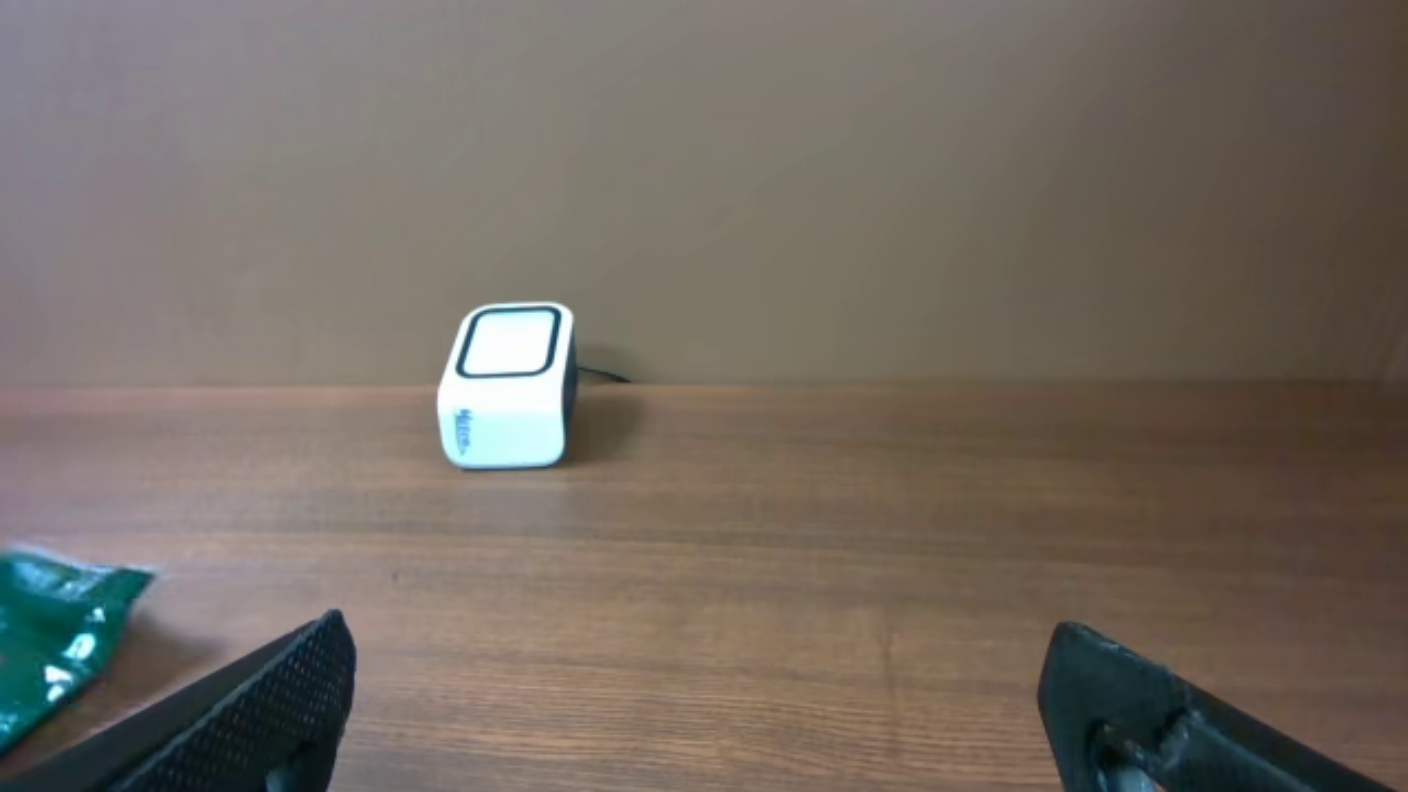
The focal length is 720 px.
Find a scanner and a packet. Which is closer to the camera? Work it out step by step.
Scanner: at (507, 386), depth ≈ 50.6 cm
Packet: at (53, 639), depth ≈ 34.4 cm
Depths: 34.4 < 50.6
Closer: packet
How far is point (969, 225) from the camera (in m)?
0.571
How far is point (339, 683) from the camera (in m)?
0.092
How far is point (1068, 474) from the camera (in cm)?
48.6
